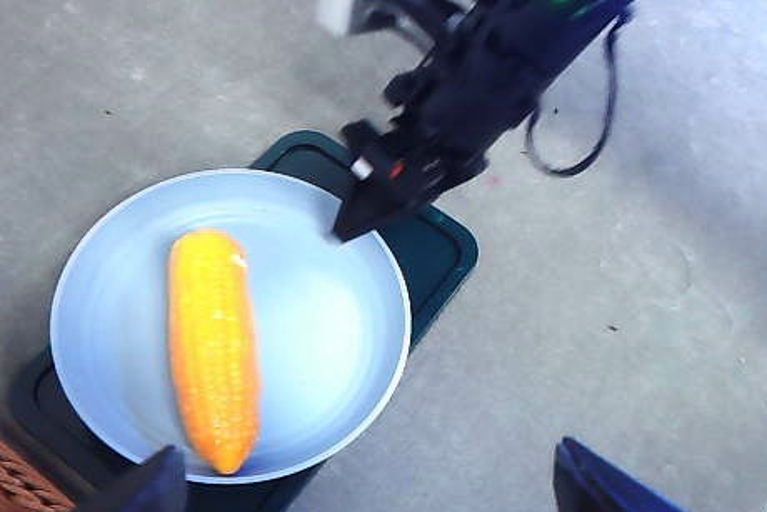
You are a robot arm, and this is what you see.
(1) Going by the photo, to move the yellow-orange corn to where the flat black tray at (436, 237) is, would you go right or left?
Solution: right
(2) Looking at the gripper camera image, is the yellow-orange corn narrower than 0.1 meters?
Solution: Yes.
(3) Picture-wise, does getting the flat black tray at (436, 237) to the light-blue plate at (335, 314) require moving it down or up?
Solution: down
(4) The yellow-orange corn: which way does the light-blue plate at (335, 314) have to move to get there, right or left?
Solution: left
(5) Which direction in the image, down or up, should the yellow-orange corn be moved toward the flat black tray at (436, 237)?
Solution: up
